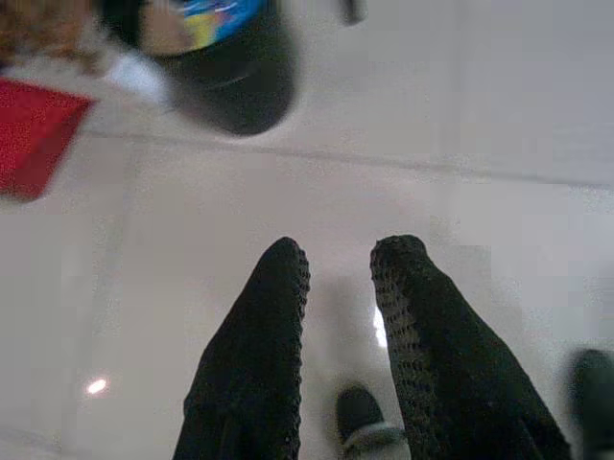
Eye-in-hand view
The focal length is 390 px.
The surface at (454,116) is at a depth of 23.2 in.
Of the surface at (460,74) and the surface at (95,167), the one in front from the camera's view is the surface at (460,74).
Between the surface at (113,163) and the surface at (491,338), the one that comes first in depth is the surface at (491,338).
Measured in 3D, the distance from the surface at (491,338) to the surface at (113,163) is 30.4 in.
